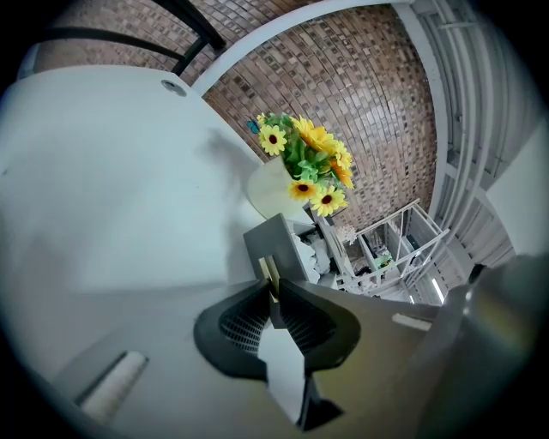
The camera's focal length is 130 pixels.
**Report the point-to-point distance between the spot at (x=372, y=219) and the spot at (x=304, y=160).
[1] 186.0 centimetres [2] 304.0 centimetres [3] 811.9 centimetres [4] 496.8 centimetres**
[1]

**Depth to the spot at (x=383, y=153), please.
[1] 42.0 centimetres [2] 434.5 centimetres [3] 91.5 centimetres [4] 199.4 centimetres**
[3]

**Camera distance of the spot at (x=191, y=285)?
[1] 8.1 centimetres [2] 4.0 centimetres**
[1]

